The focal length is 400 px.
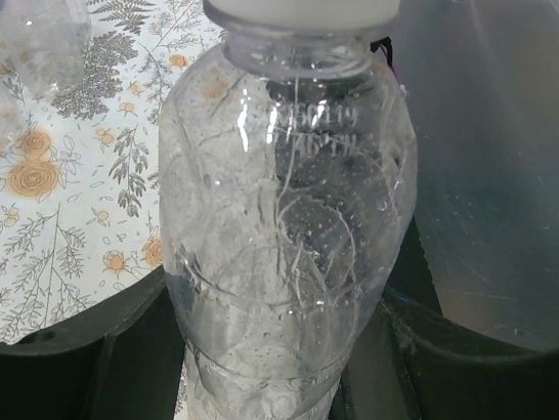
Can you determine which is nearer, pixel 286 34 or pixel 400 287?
pixel 286 34

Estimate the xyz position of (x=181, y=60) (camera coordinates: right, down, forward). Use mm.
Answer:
(-117, -178, 478)

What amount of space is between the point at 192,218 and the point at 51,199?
1.121 feet

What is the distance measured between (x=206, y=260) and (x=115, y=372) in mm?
27

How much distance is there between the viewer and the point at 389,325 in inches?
3.38

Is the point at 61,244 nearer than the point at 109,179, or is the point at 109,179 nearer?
the point at 61,244

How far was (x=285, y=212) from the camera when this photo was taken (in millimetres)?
69

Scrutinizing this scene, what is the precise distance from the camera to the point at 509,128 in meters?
0.528

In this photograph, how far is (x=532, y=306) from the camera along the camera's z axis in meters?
0.399

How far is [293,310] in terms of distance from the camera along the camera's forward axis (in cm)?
7.4

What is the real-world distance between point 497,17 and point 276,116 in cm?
75.2

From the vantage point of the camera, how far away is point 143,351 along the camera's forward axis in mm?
90

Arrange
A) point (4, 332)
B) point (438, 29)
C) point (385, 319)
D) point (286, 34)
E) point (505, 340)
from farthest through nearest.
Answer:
point (438, 29) → point (505, 340) → point (4, 332) → point (385, 319) → point (286, 34)

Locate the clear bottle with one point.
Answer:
[288,233]

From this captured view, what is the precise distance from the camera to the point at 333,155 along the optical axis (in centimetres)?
6.8

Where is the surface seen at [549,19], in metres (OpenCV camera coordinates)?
(0.455, -0.320, 0.686)

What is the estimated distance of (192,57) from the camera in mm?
483

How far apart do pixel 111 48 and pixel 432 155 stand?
39.9 cm
